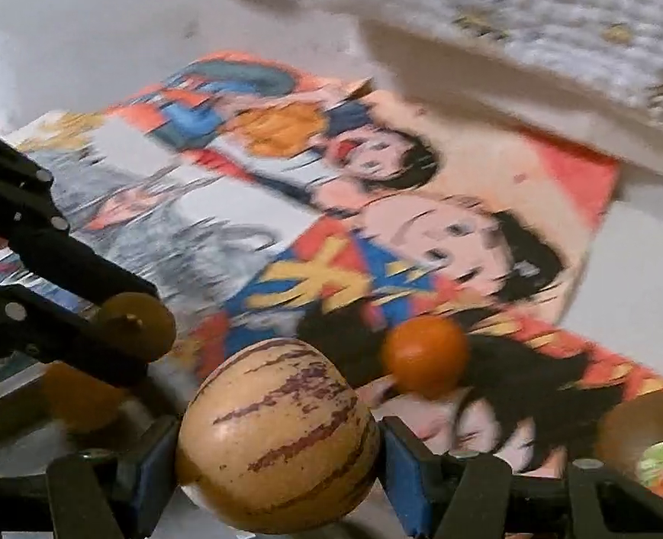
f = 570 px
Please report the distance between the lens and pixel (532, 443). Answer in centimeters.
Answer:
21.6 cm, roughly.
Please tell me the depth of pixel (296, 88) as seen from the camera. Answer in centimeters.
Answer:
Close to 45.7 cm.
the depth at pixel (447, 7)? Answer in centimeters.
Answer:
About 32.4 cm.
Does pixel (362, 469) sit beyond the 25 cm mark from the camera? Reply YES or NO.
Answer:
NO.
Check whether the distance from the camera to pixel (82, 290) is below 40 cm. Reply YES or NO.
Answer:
YES.
